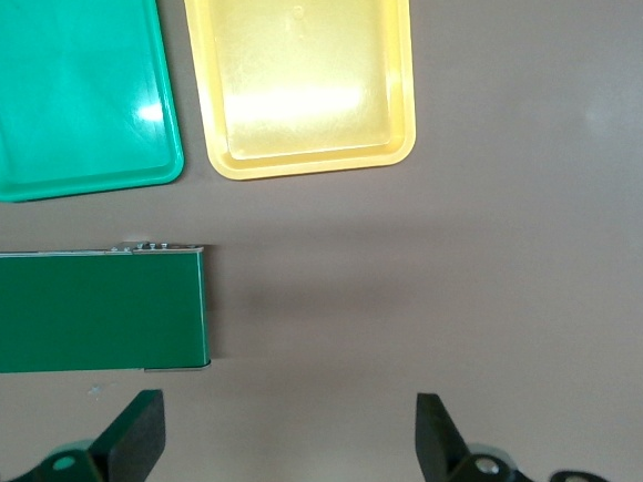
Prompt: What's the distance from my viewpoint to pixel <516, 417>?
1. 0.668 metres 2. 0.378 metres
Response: 1

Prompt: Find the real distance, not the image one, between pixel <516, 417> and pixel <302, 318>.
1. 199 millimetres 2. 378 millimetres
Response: 2

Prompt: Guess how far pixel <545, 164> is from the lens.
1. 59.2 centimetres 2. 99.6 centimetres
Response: 1

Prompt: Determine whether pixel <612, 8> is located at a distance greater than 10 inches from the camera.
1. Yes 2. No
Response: 1

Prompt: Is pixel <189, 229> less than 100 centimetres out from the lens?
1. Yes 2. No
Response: 1

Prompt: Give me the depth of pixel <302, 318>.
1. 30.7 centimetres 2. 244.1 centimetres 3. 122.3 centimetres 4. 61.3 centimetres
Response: 4

